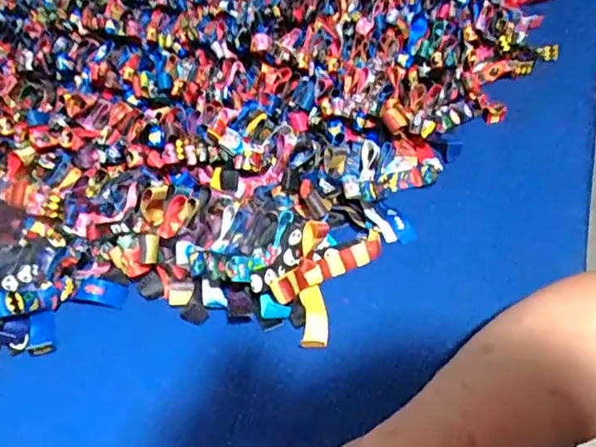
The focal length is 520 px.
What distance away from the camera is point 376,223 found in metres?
0.53

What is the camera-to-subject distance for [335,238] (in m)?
0.53

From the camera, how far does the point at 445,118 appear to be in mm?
630

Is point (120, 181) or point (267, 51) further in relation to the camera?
point (267, 51)

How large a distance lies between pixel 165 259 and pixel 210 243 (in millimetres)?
51

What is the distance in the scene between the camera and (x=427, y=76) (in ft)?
2.15

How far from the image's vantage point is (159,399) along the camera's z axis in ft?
1.36

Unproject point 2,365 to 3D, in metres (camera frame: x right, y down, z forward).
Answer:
(-0.247, 0.118, 0.431)

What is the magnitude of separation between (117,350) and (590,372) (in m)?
0.36

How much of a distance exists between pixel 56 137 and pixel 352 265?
371mm

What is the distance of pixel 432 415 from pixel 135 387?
9.24 inches

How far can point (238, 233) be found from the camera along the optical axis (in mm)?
494

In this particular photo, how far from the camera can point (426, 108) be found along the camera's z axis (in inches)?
25.07

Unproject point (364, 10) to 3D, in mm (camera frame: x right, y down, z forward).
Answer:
(98, -316, 778)

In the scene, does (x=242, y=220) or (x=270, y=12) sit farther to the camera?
(x=270, y=12)

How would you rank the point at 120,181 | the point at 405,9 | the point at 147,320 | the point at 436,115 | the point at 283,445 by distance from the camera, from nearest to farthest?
1. the point at 283,445
2. the point at 147,320
3. the point at 120,181
4. the point at 436,115
5. the point at 405,9

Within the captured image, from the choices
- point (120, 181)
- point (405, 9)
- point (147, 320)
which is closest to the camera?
point (147, 320)

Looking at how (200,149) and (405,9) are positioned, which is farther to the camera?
(405,9)

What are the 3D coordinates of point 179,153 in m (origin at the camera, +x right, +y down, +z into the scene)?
(-0.128, -0.076, 0.564)

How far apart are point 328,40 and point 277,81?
0.12 metres

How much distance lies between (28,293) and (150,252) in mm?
110

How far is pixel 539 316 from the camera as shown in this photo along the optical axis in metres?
0.38

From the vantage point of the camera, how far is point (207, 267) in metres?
0.45
